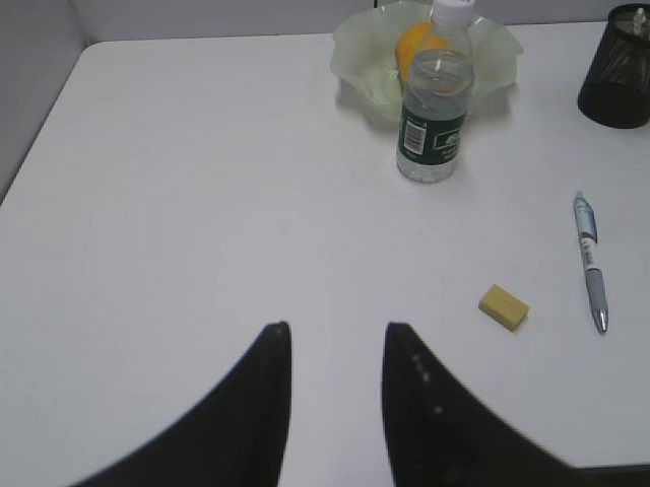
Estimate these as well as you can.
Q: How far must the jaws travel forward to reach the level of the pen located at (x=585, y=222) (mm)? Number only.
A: 317
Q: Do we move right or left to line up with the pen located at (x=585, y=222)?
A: right
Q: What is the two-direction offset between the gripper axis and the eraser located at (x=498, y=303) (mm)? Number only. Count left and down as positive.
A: [-130, 121]
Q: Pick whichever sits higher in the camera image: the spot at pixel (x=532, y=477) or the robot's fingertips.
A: the robot's fingertips
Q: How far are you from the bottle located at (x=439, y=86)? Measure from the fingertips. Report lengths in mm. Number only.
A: 346
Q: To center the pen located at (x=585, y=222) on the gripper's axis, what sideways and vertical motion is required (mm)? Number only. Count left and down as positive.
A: [-224, 81]
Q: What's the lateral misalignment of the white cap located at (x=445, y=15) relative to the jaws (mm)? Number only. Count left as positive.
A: -87
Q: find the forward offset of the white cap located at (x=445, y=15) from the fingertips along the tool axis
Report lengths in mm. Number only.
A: 318
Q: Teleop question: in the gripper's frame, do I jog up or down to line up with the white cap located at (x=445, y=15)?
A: up
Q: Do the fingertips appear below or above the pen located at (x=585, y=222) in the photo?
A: below
